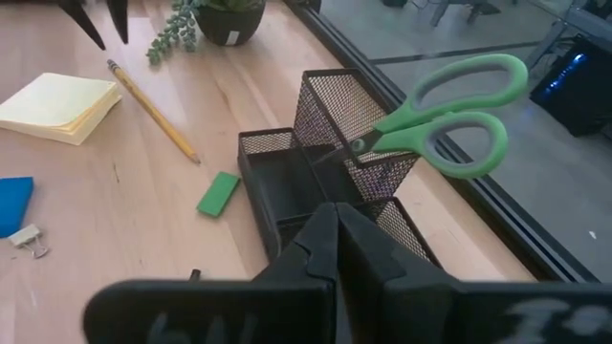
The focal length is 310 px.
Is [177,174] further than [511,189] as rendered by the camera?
No

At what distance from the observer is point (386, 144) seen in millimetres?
227

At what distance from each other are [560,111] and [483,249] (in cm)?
267.9

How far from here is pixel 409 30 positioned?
9.097 ft

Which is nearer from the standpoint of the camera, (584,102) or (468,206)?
(468,206)

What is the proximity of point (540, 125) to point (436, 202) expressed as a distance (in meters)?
2.45

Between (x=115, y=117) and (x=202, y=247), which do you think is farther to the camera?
(x=115, y=117)

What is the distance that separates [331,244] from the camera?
0.248 ft

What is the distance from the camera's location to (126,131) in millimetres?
305

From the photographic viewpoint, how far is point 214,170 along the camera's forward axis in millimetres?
296

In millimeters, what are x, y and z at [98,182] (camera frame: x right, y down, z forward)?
(-178, 9, 263)

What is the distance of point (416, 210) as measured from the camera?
312mm

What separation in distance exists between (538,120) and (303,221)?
2.67m

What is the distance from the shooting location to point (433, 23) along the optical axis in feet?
9.76

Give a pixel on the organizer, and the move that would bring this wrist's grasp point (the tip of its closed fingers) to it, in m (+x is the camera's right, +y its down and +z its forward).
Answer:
(329, 157), offset (0.008, -0.031, 0.151)

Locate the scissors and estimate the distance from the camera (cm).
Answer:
(445, 114), 19.7 cm

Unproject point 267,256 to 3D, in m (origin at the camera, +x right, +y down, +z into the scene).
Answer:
(-0.032, 0.068, 0.250)

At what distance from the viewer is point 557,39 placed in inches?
97.20

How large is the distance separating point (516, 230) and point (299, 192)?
214 mm
